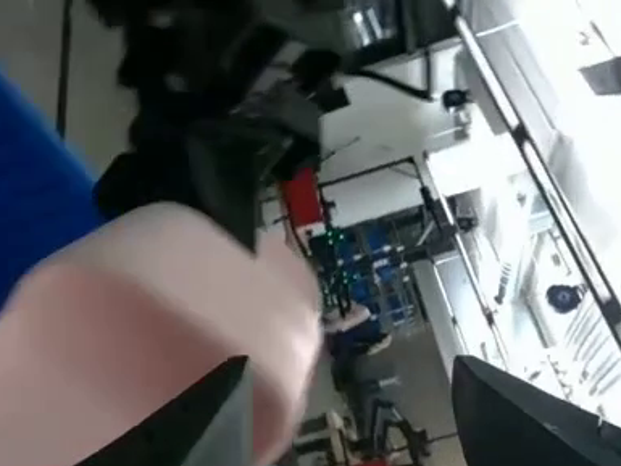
* **the slide at <125, 307> depth along approach from fingertips:** 0.063 m
* **the slide at <125, 307> lateral offset from jaws:** left by 0.073 m
